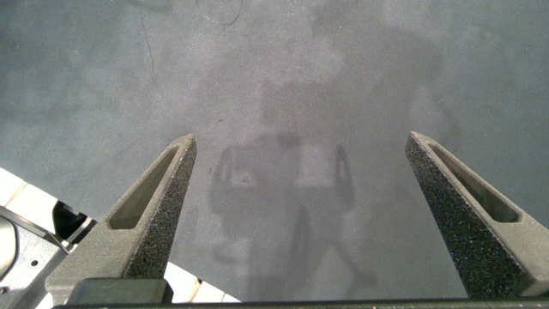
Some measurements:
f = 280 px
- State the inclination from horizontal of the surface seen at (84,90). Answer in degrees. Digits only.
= 0
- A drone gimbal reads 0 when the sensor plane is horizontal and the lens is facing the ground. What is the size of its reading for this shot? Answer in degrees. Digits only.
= 5
